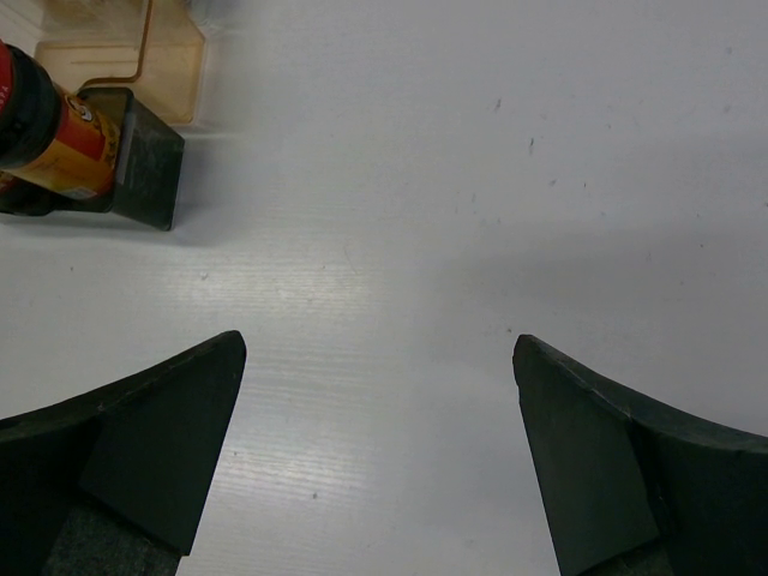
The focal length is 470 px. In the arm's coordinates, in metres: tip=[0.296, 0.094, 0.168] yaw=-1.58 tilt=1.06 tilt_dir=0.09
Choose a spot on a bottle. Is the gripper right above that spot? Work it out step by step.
Bottle: pixel (60, 143)
Going straight down, the gripper lands at: (431, 357)
Offset right in the picture ~ -0.185 m
Offset up in the picture ~ 0.110 m
Picture right, in the arm's axes = (cos(yaw), sin(yaw)) = (cos(-1.58), sin(-1.58)) = (-0.009, -1.000)
Picture up, in the arm's axes = (-sin(yaw), cos(yaw)) = (1.000, -0.009)
Move = offset right * picture right + offset up * picture up = -0.185 * (-0.009, -1.000) + 0.110 * (1.000, -0.009) = (0.112, 0.184) m
Goal = tip + move = (0.296, 0.094) + (0.112, 0.184) = (0.408, 0.278) m
Length of the move = sqrt(0.112**2 + 0.184**2) = 0.215 m
Lined up (within 0.02 m)? 0.215 >= 0.02, so no
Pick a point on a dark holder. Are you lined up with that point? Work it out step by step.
Dark holder: pixel (150, 153)
Going straight down, the gripper lands at: (431, 357)
Offset right in the picture ~ -0.178 m
Offset up in the picture ~ 0.132 m
Picture right, in the arm's axes = (cos(yaw), sin(yaw)) = (cos(-1.58), sin(-1.58)) = (-0.009, -1.000)
Picture up, in the arm's axes = (-sin(yaw), cos(yaw)) = (1.000, -0.009)
Move = offset right * picture right + offset up * picture up = -0.178 * (-0.009, -1.000) + 0.132 * (1.000, -0.009) = (0.134, 0.177) m
Goal = tip + move = (0.296, 0.094) + (0.134, 0.177) = (0.430, 0.271) m
Length of the move = sqrt(0.134**2 + 0.177**2) = 0.222 m
Lined up (within 0.02 m)? 0.222 >= 0.02, so no
